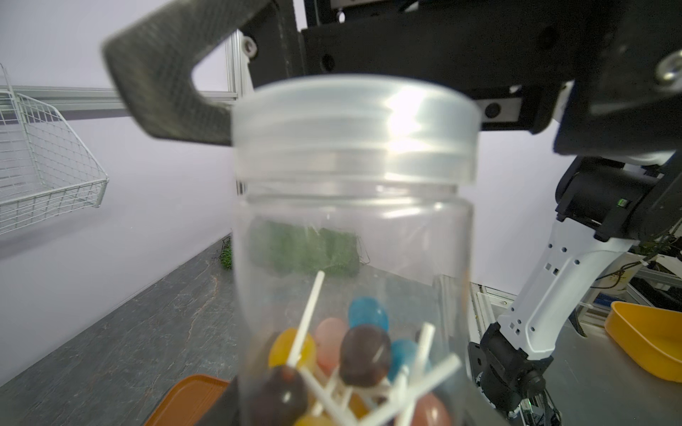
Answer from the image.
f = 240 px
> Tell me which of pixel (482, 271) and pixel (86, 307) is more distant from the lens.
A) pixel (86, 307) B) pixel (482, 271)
B
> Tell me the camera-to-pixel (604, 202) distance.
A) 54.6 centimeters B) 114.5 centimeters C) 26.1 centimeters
C
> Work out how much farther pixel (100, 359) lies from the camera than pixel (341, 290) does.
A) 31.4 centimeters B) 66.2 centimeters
A
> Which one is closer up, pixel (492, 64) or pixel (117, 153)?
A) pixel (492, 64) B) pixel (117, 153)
A
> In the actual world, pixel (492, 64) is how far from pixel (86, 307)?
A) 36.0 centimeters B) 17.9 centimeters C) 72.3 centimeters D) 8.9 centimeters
C
